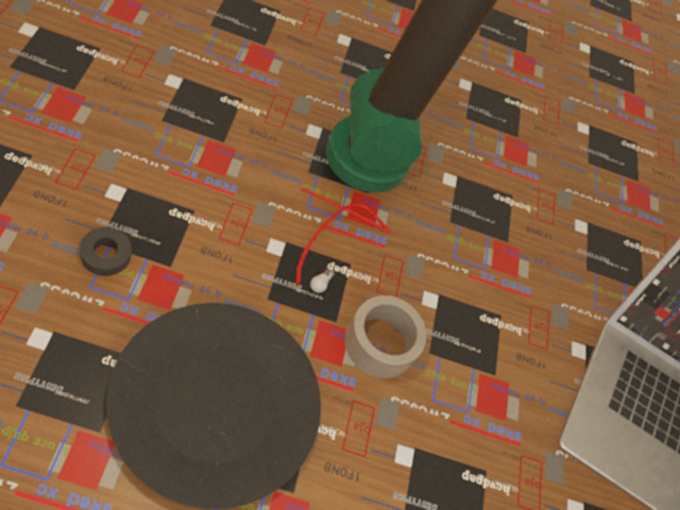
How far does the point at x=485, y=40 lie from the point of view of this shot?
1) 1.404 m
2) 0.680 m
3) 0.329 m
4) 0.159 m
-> 1) 1.404 m
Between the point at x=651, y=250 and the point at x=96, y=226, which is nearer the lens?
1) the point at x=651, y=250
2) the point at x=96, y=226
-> 2) the point at x=96, y=226
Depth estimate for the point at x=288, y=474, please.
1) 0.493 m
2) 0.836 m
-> 2) 0.836 m
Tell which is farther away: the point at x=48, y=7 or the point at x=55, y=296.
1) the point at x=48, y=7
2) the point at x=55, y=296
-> 1) the point at x=48, y=7
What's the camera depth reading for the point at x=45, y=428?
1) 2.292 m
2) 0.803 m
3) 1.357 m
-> 2) 0.803 m
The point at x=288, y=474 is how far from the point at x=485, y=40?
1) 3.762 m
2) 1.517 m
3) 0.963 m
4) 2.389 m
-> 3) 0.963 m
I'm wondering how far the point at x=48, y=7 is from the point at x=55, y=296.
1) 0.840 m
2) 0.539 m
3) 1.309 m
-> 2) 0.539 m
